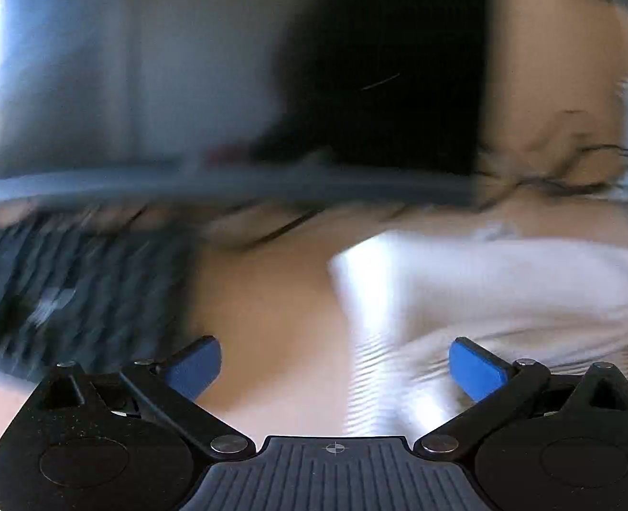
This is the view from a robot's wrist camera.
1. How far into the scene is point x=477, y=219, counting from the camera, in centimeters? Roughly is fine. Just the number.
35
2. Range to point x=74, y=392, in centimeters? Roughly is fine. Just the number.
8
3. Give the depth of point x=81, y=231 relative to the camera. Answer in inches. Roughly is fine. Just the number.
9
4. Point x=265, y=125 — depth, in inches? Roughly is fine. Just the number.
8
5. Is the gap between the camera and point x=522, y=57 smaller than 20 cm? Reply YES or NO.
NO
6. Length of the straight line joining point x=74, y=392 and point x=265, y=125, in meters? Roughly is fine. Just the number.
0.17
